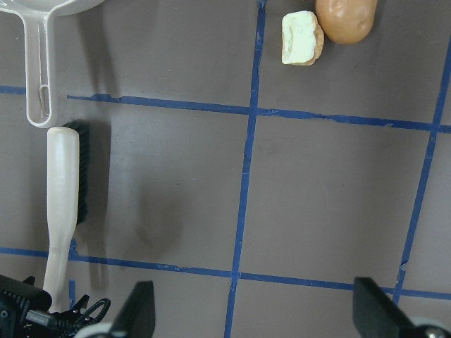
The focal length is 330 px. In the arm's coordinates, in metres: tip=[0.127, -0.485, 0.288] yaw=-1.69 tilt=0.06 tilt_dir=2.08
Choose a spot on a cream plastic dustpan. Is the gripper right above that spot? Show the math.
Cream plastic dustpan: pixel (36, 13)
Going straight down, the gripper lands at: (246, 179)
Gap right in the image ≈ -0.233 m
Gap up in the image ≈ 0.205 m
Image right, in the arm's axes = (cos(yaw), sin(yaw)) = (cos(-1.69), sin(-1.69)) = (-0.119, -0.993)
Image up, in the arm's axes = (-sin(yaw), cos(yaw)) = (0.993, -0.119)
Move = gap right × image right + gap up × image up = -0.233 × (-0.119, -0.993) + 0.205 × (0.993, -0.119) = (0.231, 0.207) m
Goal = tip + move = (0.127, -0.485) + (0.231, 0.207) = (0.358, -0.278) m
Length of the move = √(0.231² + 0.207²) = 0.310 m
Lined up (within 0.02 m)? 0.310 ≥ 0.02, so no
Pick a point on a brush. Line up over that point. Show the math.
Brush: pixel (68, 141)
Going straight down, the gripper lands at: (246, 179)
Gap right in the image ≈ -0.215 m
Gap up in the image ≈ 0.061 m
Image right, in the arm's axes = (cos(yaw), sin(yaw)) = (cos(-1.69), sin(-1.69)) = (-0.119, -0.993)
Image up, in the arm's axes = (-sin(yaw), cos(yaw)) = (0.993, -0.119)
Move = gap right × image right + gap up × image up = -0.215 × (-0.119, -0.993) + 0.061 × (0.993, -0.119) = (0.086, 0.206) m
Goal = tip + move = (0.127, -0.485) + (0.086, 0.206) = (0.213, -0.279) m
Length of the move = √(0.086² + 0.206²) = 0.223 m
Lined up to begin with (within 0.02 m)? 0.223 ≥ 0.02, so no
